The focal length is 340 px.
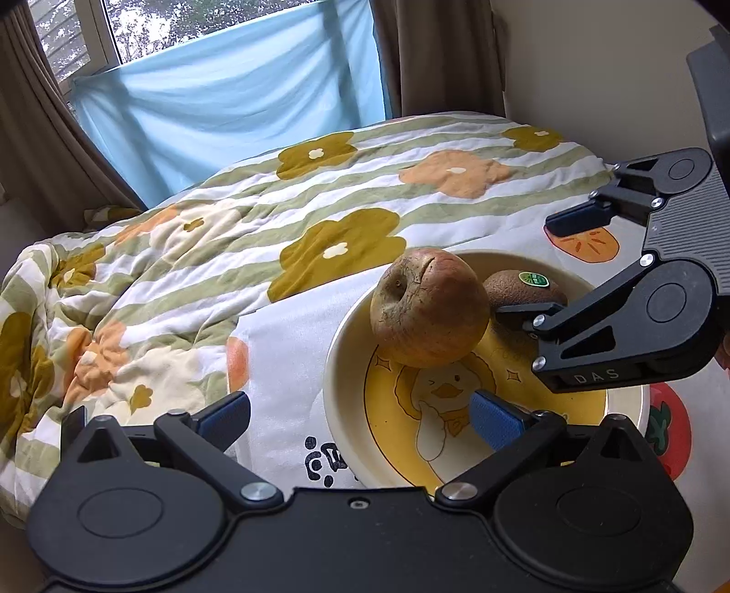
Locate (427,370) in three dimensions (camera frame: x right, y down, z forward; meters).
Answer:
(0.044, 0.035, 0.215)

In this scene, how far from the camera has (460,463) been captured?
0.169 metres

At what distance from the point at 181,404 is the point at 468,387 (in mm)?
439

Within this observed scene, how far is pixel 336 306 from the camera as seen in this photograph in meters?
0.275

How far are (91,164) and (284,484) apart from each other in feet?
4.900

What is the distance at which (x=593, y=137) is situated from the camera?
85.9 cm

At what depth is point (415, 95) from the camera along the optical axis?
118.6cm

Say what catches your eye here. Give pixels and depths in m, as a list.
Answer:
- apple [428, 307]: 0.167 m
- bowl [339, 360]: 0.200 m
- kiwi [524, 290]: 0.195 m
- white cloth [282, 364]: 0.245 m

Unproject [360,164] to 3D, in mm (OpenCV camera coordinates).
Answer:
(2, -427, 893)

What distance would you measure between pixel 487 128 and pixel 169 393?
3.866 feet

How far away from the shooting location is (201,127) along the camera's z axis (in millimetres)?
1146

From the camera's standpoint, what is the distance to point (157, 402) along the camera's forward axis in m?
0.471

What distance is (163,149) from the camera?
1140mm

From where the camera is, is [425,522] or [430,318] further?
[430,318]

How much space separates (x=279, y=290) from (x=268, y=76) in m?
1.082

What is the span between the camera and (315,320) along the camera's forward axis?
0.885 feet

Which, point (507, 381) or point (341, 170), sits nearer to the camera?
point (507, 381)
